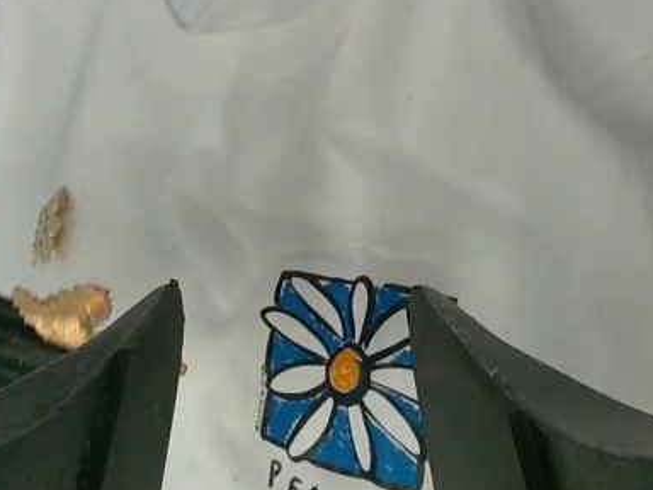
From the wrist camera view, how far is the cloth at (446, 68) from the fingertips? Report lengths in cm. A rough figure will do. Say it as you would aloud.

twelve centimetres

